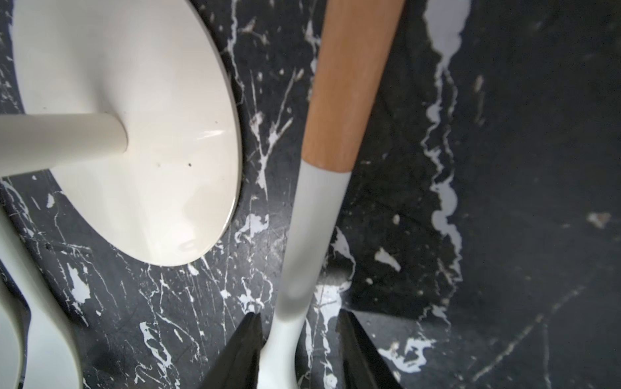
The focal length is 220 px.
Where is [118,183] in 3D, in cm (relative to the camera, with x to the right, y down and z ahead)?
(-10.4, -0.5, 11.6)

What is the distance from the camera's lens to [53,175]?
0.456ft

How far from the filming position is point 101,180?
0.120 meters

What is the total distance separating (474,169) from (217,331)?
0.157 m

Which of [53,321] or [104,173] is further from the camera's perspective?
[53,321]

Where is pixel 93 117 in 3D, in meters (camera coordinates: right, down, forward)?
(-0.095, -0.031, 0.093)

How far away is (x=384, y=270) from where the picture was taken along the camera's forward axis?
9.2 cm

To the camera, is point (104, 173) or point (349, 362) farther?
point (104, 173)

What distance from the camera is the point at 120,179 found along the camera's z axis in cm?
11.4

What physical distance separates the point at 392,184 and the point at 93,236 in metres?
0.196

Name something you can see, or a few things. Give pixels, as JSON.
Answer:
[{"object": "wooden handle", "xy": [350, 81]}]

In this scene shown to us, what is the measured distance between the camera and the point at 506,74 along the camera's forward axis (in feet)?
0.206

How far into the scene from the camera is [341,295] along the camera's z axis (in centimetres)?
10.2

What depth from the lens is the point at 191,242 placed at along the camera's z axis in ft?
0.371

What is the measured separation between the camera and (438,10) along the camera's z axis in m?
0.062

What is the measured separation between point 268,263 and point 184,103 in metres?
0.076

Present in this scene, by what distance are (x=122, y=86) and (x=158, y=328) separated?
15.6 centimetres
